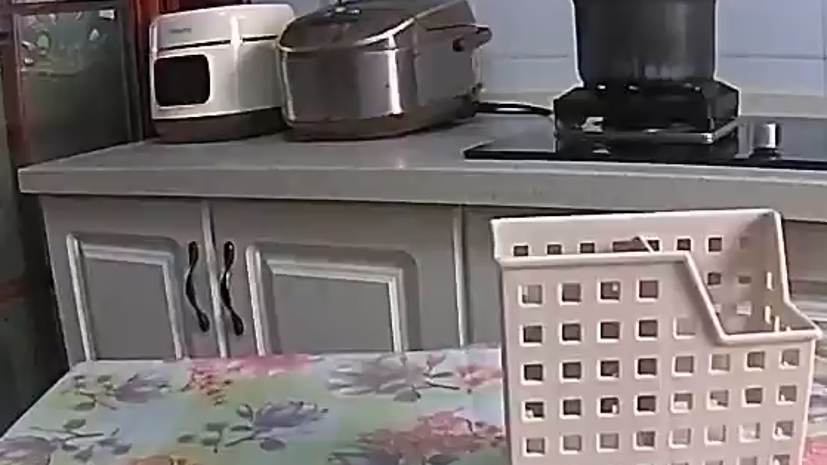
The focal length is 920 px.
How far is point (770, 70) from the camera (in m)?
1.396
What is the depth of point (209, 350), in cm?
128.5
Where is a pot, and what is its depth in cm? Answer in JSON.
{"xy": [644, 18], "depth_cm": 111.3}
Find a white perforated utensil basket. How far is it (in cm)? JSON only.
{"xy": [653, 338], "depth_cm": 39.9}
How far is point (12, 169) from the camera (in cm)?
153.3
